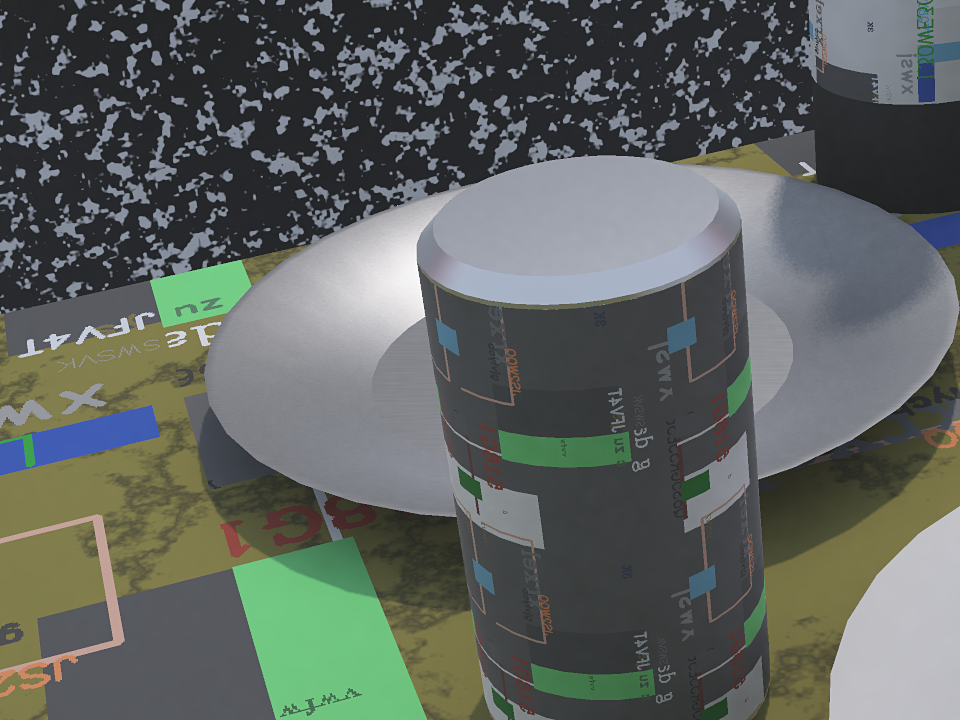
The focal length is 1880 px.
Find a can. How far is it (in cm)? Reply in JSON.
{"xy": [601, 439], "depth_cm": 36.6}
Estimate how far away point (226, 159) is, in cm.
95.6
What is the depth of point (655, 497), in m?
0.374
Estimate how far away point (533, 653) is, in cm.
39.8
